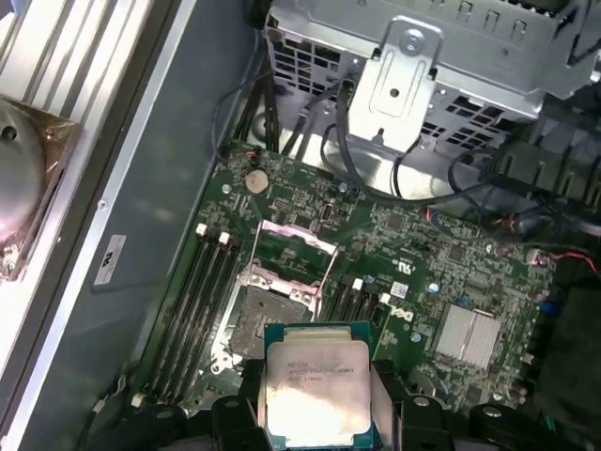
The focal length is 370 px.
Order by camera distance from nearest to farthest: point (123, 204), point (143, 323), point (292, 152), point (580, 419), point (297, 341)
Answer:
point (297, 341) → point (123, 204) → point (580, 419) → point (143, 323) → point (292, 152)

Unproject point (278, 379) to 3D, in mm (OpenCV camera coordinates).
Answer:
(-8, 61, 152)

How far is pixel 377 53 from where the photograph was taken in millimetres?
250

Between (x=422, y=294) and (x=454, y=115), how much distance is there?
0.480 ft

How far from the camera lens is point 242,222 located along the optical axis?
1.055 feet

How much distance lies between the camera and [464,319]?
304 millimetres

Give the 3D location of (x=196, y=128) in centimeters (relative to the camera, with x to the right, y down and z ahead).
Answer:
(-7.1, -7.1, 26.2)

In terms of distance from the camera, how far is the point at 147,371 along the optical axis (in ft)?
1.024

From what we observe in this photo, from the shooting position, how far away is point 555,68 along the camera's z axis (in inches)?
8.69

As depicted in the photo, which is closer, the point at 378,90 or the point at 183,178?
the point at 378,90

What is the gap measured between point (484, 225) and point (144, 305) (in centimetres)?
28.3

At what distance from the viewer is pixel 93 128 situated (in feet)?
1.157

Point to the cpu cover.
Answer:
[299, 234]

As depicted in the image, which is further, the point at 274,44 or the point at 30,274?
the point at 30,274

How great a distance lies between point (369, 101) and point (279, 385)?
18.2 cm

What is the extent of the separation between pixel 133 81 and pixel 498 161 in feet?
0.755

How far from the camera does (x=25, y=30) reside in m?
0.362

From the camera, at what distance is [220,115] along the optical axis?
29.8 centimetres
